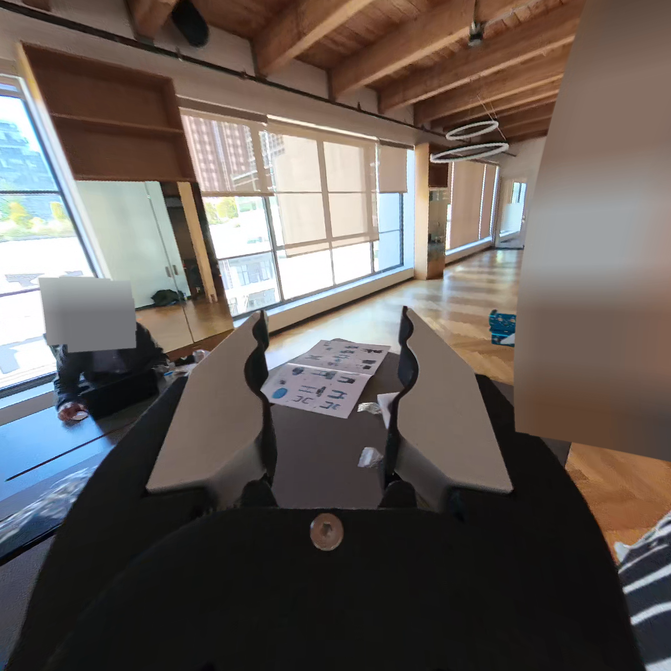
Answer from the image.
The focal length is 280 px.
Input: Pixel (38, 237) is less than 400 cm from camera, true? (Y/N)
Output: Y
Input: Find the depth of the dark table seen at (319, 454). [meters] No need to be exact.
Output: 0.56 m
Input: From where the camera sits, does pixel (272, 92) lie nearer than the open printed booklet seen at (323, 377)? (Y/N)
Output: N
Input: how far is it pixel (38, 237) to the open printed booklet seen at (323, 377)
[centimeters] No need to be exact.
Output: 326 cm
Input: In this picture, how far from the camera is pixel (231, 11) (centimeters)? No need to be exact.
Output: 271 cm
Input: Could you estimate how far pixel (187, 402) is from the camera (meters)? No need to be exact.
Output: 0.08 m
